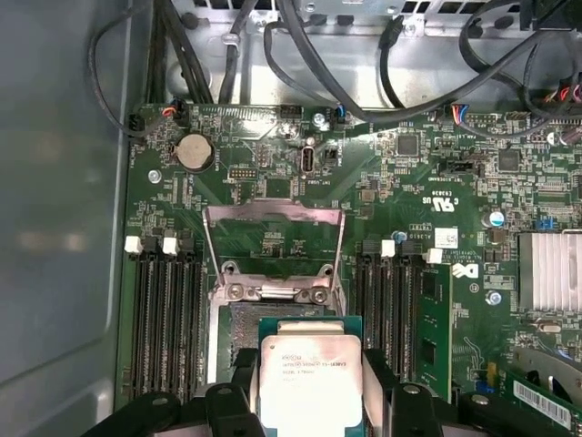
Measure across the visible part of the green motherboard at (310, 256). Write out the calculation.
True size ≈ 21.9 cm
Opposite edges: (125, 256), (518, 256)
Size in pixels = 518 - 125 = 393 px
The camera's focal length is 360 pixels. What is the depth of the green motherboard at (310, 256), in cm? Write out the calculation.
Distance from the camera = focal length · true size / size in pixels = 360 · 21.9 / 393 = 20.1 cm
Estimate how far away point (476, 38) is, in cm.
22.6
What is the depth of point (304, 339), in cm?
15.4
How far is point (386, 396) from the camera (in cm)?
11.2
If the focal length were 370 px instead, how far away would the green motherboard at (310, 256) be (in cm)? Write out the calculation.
Distance from the camera = focal length · true size / size in pixels = 370 · 21.9 / 393 = 20.6 cm
